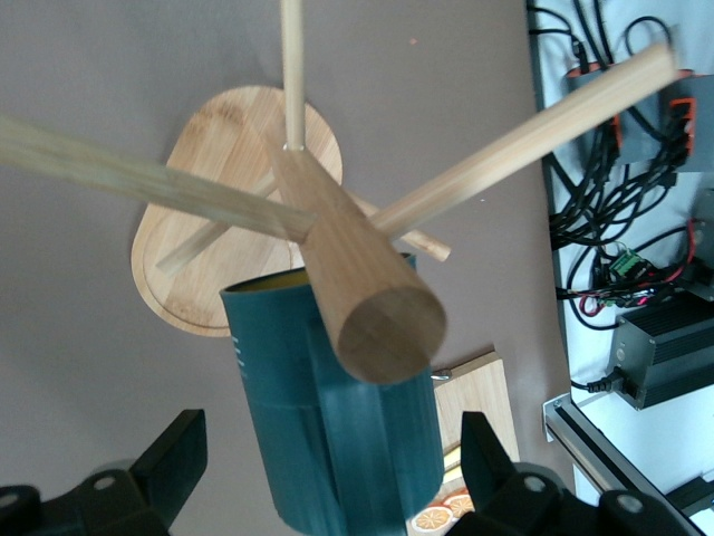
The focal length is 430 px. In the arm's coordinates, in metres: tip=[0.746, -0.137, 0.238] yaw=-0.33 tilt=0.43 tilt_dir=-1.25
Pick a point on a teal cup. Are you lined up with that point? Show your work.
Teal cup: at (350, 447)
Going straight down, the gripper lands at: (333, 436)
Offset right in the image: about 0.001 m
Offset up in the image: about 0.017 m (measured in the arm's xy plane; from this camera angle, the point appears below the landing spot)
Image right, in the arm's axes = (cos(yaw), sin(yaw)) = (cos(-0.33), sin(-0.33)) = (0.946, -0.324)
Image up, in the arm's axes = (-sin(yaw), cos(yaw)) = (0.324, 0.946)
Move = offset right * image right + offset up * image up = 0.001 * (0.946, -0.324) + 0.017 * (0.324, 0.946) = (0.006, 0.016) m
New position = tip + move = (0.746, -0.137) + (0.006, 0.016) = (0.752, -0.121) m
Distance to move = sqrt(0.006^2 + 0.016^2) = 0.017 m
Lined up (within 0.02 m)? 0.017 < 0.02, so yes
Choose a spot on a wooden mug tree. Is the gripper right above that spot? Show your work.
Wooden mug tree: at (385, 321)
Going straight down, the gripper lands at: (333, 436)
Offset right in the image: about 0.003 m
Offset up in the image: about 0.080 m
Image right, in the arm's axes = (cos(yaw), sin(yaw)) = (cos(-0.33), sin(-0.33)) = (0.946, -0.324)
Image up, in the arm's axes = (-sin(yaw), cos(yaw)) = (0.324, 0.946)
Move = offset right * image right + offset up * image up = 0.003 * (0.946, -0.324) + 0.080 * (0.324, 0.946) = (0.029, 0.075) m
New position = tip + move = (0.746, -0.137) + (0.029, 0.075) = (0.775, -0.062) m
Distance to move = sqrt(0.029^2 + 0.075^2) = 0.080 m
Lined up (within 0.02 m)? 0.080 >= 0.02, so no
